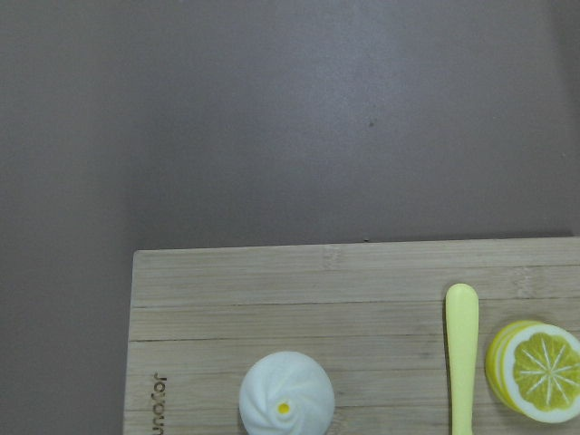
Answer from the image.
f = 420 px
Query: Is the camera more than 60 centimeters away from the spot at pixel 286,230?
Result: no
Query: From the camera, how far is the spot at pixel 170,210 in cm? Number only.
Result: 32.8
Query: Camera distance of the spot at pixel 4,44 in cm? Number only.
Result: 36.5
Query: What depth would a depth sensor at the camera report for the spot at pixel 518,209 in cm? Number only.
Result: 32.2
Query: What is the true 3D distance from the spot at pixel 468,201 to the spot at pixel 518,209 in cm? Number only.
Result: 3.8
Query: depth of the spot at pixel 468,201
Answer in cm. Number only.
Result: 32.5
Query: How far is the spot at pixel 69,120 from where the picture was taken in cm? Number only.
Result: 34.7
